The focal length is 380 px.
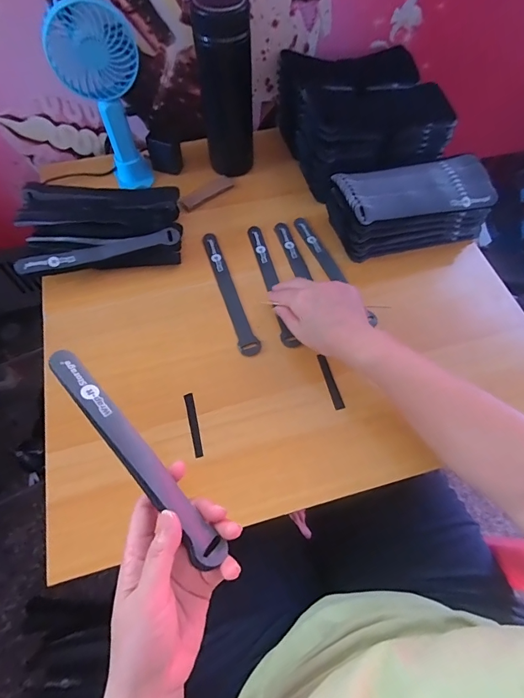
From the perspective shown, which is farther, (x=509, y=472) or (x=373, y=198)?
(x=373, y=198)

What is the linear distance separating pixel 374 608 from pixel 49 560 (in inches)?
12.30

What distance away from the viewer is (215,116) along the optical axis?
1.835 ft

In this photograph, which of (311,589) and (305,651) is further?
(311,589)

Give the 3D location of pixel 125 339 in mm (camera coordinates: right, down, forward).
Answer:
(-165, -11, 459)

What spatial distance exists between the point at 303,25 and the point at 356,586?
0.809m

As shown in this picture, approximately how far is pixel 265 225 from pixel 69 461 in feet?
1.318

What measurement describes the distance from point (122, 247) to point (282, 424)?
1.006ft

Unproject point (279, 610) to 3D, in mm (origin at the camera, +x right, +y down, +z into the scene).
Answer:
(19, 285, 415)

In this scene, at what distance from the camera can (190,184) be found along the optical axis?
2.003 feet

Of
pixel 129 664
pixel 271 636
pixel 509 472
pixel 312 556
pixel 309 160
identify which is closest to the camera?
pixel 129 664

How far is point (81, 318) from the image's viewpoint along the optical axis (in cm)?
46.7

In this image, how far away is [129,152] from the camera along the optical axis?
59.3cm

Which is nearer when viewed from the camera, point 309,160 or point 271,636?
point 271,636

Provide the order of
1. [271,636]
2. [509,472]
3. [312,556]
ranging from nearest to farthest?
[509,472] → [271,636] → [312,556]

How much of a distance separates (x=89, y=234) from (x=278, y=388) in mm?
342

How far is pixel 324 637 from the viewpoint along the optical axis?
343mm

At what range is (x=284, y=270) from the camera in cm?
52.2

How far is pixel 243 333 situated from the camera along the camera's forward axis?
0.474 meters

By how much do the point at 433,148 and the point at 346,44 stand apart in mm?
260

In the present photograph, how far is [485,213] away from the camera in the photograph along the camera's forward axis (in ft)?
1.733

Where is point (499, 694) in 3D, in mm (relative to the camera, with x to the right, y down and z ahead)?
(119, 173, 191)

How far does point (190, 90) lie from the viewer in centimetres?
63.3
